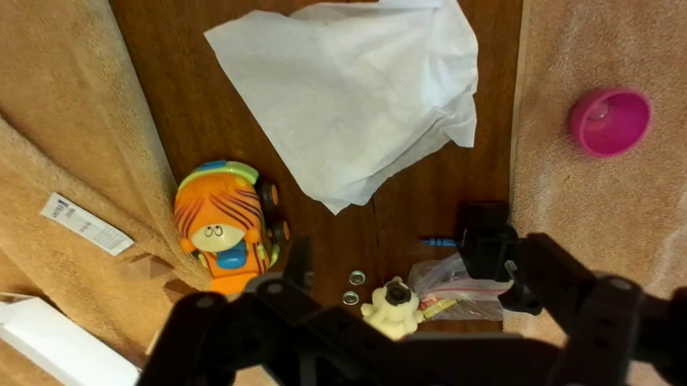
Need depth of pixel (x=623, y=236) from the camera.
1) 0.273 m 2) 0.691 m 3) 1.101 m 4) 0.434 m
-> 4) 0.434 m
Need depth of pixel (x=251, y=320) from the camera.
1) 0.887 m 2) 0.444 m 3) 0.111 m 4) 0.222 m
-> 3) 0.111 m
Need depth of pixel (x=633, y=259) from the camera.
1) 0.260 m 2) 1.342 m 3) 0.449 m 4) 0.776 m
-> 3) 0.449 m
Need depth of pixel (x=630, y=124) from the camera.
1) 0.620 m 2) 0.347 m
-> 2) 0.347 m
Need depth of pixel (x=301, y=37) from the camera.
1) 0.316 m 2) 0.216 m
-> 1) 0.316 m
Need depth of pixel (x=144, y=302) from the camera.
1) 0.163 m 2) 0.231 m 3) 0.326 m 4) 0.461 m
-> 4) 0.461 m
